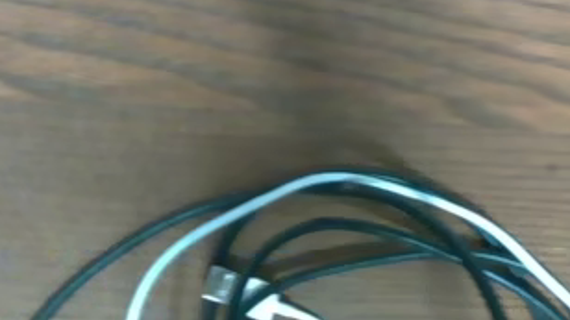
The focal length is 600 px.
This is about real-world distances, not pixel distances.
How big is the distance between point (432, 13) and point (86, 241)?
17.1 cm

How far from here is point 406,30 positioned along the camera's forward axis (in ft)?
0.86

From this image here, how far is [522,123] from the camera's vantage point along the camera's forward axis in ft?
0.84

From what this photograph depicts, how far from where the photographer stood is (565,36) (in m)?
0.27

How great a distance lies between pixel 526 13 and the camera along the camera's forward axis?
0.891 ft

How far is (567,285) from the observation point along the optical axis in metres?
0.23

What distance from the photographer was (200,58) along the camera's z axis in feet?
0.82

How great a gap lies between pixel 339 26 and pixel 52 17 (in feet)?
0.37

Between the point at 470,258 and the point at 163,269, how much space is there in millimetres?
119

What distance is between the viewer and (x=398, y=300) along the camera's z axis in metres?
0.23

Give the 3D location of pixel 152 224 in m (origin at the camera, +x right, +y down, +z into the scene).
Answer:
(-0.049, 0.025, 0.228)

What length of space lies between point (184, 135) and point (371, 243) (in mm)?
84

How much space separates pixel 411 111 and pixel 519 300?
9.0 cm

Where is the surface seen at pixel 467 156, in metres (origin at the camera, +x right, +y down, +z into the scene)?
(0.077, -0.002, 0.249)

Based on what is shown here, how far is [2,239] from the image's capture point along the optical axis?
224 mm

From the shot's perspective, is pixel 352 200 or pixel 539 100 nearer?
pixel 352 200

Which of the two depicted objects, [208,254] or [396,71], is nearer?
[208,254]

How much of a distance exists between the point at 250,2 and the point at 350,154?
0.249ft

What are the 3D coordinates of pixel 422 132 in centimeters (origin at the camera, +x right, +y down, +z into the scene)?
(5.8, -1.1, 25.0)

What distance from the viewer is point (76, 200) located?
23.0 centimetres

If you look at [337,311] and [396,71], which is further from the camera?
[396,71]
